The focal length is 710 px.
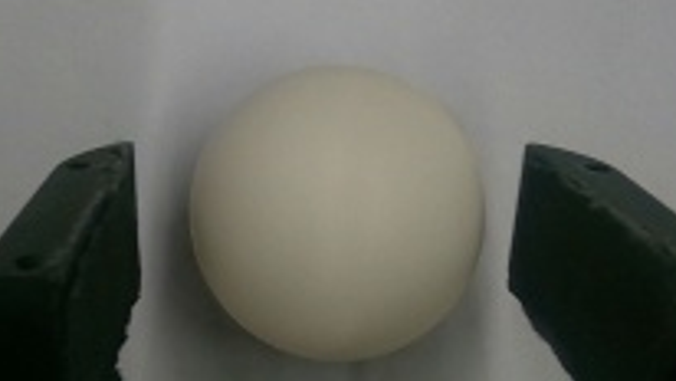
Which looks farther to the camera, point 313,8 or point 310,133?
point 313,8

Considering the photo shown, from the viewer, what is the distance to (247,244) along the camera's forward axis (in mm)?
90

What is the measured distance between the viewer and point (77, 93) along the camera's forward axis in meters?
0.125

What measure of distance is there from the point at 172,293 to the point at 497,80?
6.9 cm

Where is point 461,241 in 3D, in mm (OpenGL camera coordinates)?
(16, -7, -96)

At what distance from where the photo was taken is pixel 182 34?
127mm

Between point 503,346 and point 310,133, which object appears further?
point 503,346

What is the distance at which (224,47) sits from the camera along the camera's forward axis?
0.127m

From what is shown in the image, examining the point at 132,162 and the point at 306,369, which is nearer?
the point at 132,162

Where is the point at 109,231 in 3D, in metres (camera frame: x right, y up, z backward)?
(-0.026, -0.005, -0.079)

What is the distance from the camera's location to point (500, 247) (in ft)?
0.419

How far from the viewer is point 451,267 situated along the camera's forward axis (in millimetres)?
96

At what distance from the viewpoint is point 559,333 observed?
3.54 inches

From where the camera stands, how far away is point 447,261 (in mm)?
95

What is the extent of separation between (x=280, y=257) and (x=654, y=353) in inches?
1.63

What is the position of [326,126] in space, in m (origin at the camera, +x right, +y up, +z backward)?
(-0.002, 0.008, -0.089)

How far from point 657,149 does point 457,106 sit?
0.035 m

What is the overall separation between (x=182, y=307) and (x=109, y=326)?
1.74 inches

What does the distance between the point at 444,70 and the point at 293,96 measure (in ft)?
0.150

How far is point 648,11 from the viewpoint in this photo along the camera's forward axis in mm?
132

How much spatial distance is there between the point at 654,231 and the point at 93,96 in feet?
0.307
